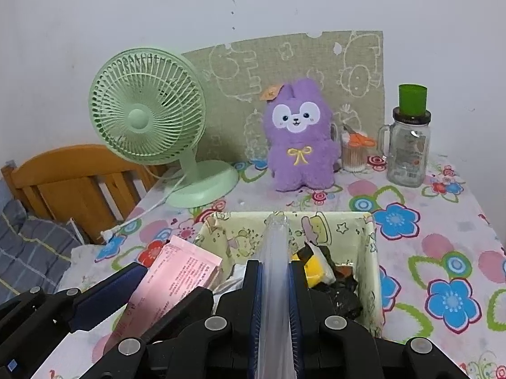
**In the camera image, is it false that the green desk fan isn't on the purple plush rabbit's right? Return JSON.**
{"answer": "no"}

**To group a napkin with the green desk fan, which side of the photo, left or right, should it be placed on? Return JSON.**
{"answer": "left"}

